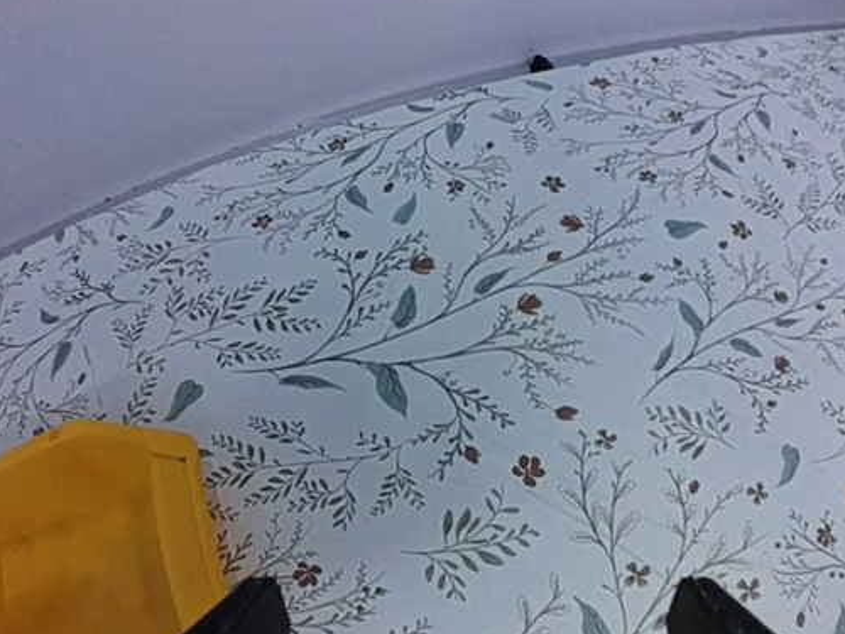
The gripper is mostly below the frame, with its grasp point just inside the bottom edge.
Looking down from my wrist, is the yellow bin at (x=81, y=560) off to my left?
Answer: Yes.
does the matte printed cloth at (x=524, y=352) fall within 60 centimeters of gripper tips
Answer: Yes.
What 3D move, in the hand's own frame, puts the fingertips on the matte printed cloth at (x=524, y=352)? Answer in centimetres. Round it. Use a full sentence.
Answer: It's 3 centimeters right, 7 centimeters down and 23 centimeters forward in the gripper's frame.
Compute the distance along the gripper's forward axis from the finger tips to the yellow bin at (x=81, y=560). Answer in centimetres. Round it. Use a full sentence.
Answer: The gripper's remaining advance to be level with the yellow bin at (x=81, y=560) is 11 centimeters.
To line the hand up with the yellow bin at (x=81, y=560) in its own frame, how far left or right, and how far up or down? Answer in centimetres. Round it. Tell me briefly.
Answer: Move 23 centimeters left and 15 centimeters down.
